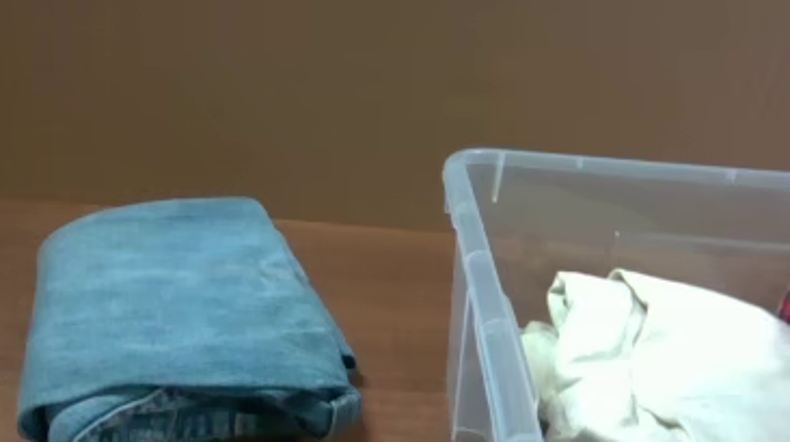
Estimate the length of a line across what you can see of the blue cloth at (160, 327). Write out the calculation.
Physical size: about 16.3 cm
Opposite edges: (28, 342), (324, 310)
Size in the image = sqrt((324 - 28)^2 + (342 - 310)^2) = 298 px
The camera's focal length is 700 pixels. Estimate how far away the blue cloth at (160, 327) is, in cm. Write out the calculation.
Depth = focal length * physical size / size in the image = 700 * 16.3 / 298 = 38.3 cm
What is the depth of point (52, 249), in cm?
46.7
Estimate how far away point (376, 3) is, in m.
0.529
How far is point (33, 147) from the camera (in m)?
0.614
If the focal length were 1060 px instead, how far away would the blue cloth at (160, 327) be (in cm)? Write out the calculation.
Depth = focal length * physical size / size in the image = 1060 * 16.3 / 298 = 58.0 cm
